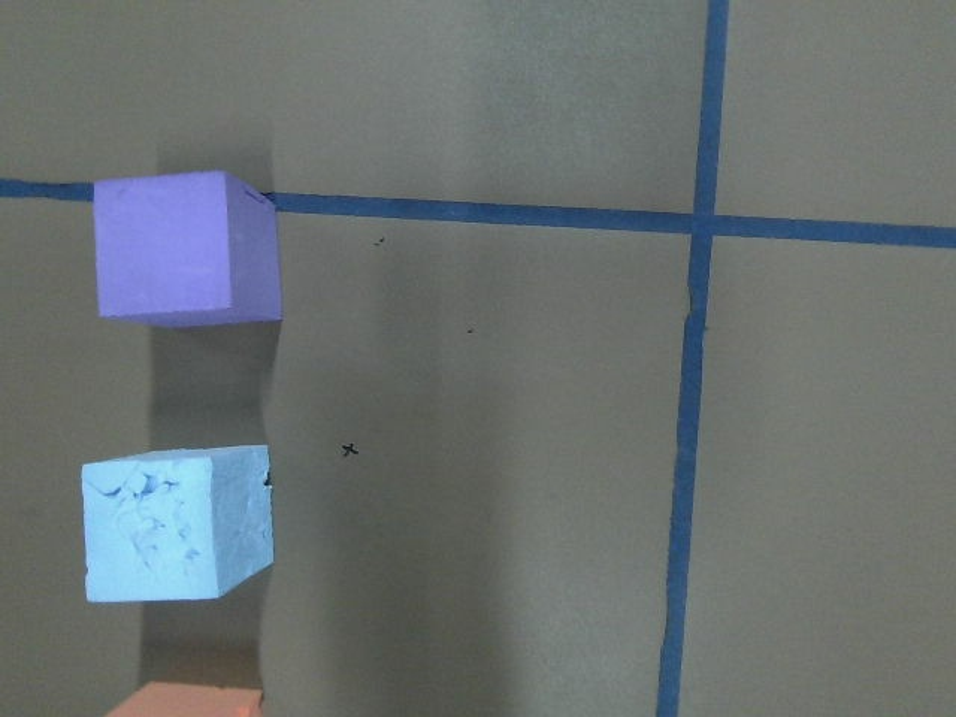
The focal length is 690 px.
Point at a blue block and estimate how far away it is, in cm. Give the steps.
Position in the image: (177, 522)
Opposite edges: (85, 528), (270, 520)
Size in pixels = sqrt((270 - 85)**2 + (528 - 520)**2) = 185 px
True size ~ 8.0 cm
Depth = focal length * true size / size in pixels = 690 * 8.0 / 185 = 29.8 cm
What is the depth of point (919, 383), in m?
0.33
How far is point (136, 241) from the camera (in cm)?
29.7
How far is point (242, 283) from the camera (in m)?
0.30
